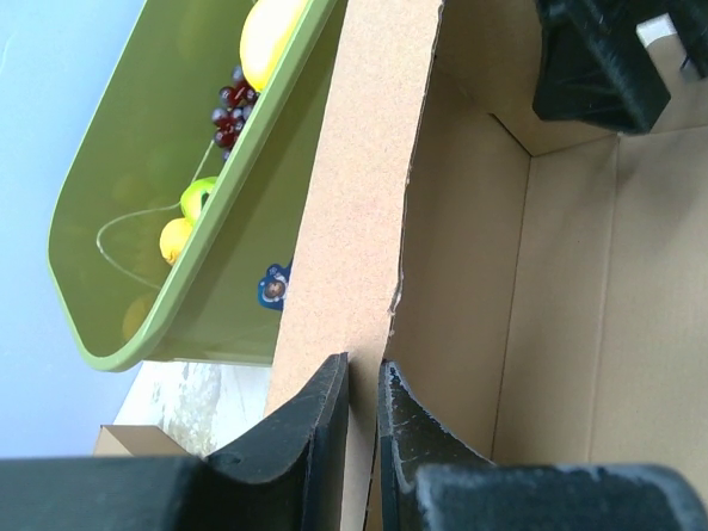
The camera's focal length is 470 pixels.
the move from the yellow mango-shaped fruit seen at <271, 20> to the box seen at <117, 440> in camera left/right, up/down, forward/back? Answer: left by 18.7 cm; down by 37.4 cm; forward by 10.6 cm
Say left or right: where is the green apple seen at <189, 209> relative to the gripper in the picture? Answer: left
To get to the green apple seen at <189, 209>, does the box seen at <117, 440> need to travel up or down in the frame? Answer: up
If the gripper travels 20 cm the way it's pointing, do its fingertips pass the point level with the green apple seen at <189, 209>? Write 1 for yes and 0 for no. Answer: 0
